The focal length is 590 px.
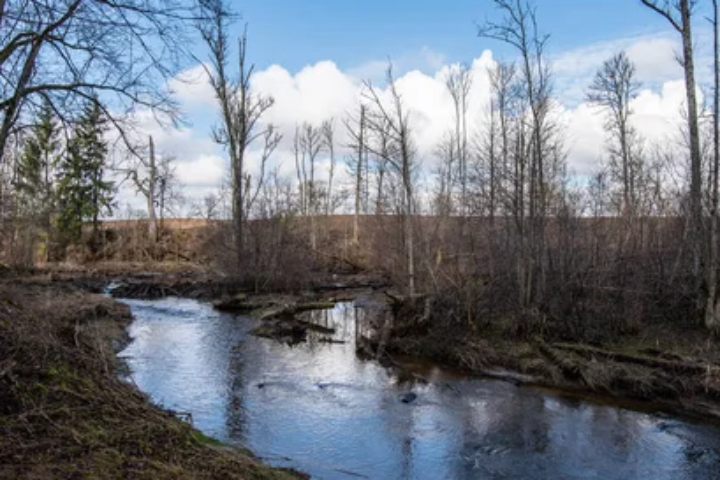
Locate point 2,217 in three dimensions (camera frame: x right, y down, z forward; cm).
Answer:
(-2110, -137, 3603)

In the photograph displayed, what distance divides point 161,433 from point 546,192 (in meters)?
15.6

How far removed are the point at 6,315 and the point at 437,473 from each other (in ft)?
19.1

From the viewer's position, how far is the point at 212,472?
5.60 metres

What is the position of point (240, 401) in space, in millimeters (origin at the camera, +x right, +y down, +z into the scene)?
(-2340, 3186, 11800)

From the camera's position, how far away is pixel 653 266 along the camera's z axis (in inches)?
658

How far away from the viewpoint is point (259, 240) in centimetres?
2891

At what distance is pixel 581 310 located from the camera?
15.9 meters

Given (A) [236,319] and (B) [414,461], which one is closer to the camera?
(B) [414,461]

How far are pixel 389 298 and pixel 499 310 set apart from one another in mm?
3585

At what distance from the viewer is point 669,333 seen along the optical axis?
14542 mm

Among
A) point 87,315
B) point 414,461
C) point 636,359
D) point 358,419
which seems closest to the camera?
point 414,461

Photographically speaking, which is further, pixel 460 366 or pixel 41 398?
pixel 460 366

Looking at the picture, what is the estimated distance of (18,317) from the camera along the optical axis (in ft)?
23.7

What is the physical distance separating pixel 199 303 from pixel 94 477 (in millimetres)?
24114

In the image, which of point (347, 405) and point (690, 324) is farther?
point (690, 324)

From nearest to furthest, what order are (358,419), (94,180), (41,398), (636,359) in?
1. (41,398)
2. (358,419)
3. (636,359)
4. (94,180)

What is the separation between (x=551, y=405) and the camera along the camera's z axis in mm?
11984

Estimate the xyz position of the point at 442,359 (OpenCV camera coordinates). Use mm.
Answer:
(2288, 3286, 16140)

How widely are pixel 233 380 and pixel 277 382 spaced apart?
39.5 inches

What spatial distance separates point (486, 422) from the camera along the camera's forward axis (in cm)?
1075

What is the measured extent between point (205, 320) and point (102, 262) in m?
23.9

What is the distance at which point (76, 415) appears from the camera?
571 cm
